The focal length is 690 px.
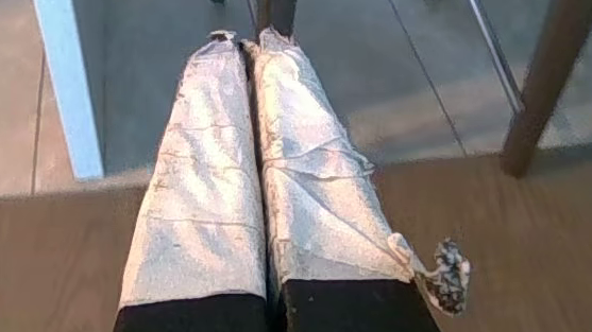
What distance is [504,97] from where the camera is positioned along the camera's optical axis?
1118 millimetres

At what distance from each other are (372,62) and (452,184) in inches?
10.09

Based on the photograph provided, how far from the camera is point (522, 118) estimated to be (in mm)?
940

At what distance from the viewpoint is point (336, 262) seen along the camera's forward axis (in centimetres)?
8.5

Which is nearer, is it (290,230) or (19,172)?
(290,230)

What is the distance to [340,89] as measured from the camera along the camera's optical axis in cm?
110.0

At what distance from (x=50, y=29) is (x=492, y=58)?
69.4 cm

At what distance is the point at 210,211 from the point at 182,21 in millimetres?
1127

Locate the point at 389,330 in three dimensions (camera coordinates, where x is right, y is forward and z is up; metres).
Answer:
(0.010, 0.079, -0.017)

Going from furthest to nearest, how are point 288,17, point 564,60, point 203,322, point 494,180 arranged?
point 494,180 > point 564,60 > point 288,17 > point 203,322

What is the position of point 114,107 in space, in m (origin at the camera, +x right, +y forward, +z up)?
(-0.279, 1.029, 0.090)

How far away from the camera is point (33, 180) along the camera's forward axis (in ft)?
3.046

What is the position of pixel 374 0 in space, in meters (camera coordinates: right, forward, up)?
(0.138, 1.244, 0.299)

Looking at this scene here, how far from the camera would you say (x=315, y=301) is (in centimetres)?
8.0

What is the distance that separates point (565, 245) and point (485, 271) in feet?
0.382

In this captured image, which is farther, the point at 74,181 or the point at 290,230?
the point at 74,181

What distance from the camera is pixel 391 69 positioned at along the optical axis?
1.135 metres

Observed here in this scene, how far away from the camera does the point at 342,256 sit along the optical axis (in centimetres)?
8.5

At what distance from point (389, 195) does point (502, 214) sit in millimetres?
146

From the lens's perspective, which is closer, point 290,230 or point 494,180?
point 290,230

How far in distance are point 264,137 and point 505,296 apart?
2.787 feet

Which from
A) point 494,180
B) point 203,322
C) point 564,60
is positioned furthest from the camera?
point 494,180

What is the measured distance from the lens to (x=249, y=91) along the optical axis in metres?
0.114
